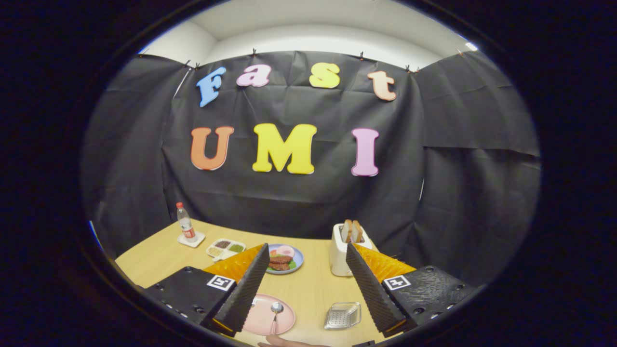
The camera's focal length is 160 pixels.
**What's the distance from my viewpoint to the point at [258, 152]?**
Approx. 79.9cm

**How far is the point at [426, 144] from where the picture was taken?**
Approx. 77.3cm

**Depth reading at the point at [201, 128]?**
Approx. 74.9cm

